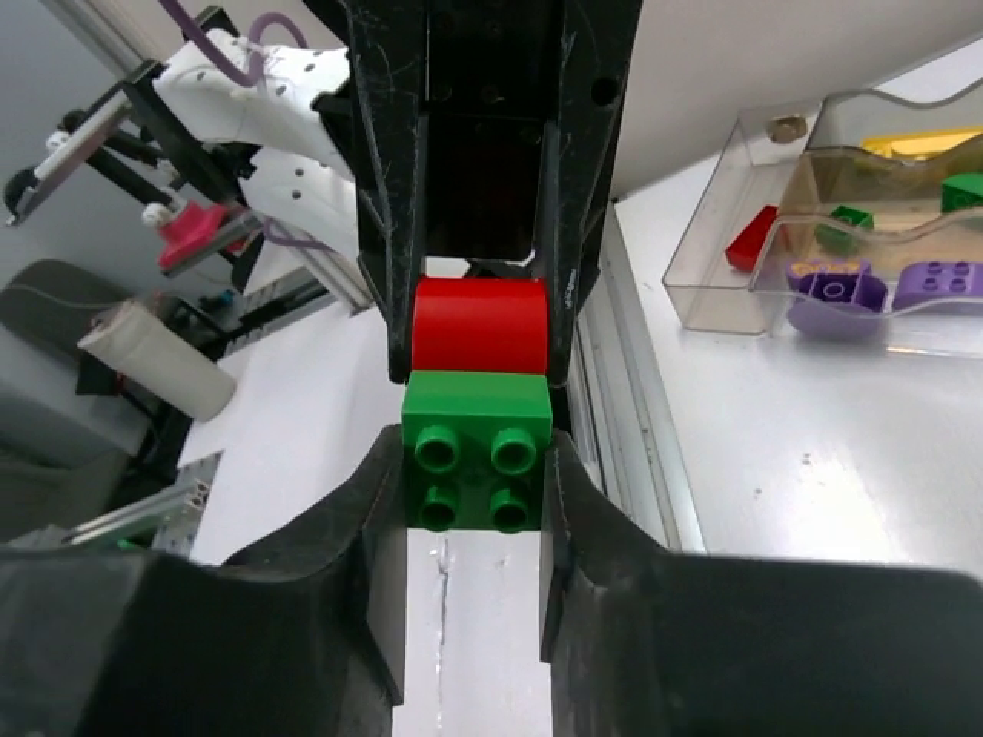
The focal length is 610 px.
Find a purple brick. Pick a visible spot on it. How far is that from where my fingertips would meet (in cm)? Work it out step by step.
Where the fingertips would meet: at (481, 441), depth: about 14.9 cm
Purple brick: at (926, 283), depth: about 43.1 cm
Forward = object depth - fingertip depth = 43.1 - 14.9 = 28.2 cm
Right of the fingertips: about 31.1 cm
Down from the fingertips: about -7.8 cm
Distance = sqrt(forward^2 + right^2 + down^2) = sqrt(28.2^2 + 31.1^2 + (-7.8)^2) = 42.7 cm
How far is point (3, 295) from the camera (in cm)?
224.0
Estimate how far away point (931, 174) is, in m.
0.474
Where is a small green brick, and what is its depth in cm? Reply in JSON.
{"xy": [834, 241], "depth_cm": 47.7}
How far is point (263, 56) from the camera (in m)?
0.372
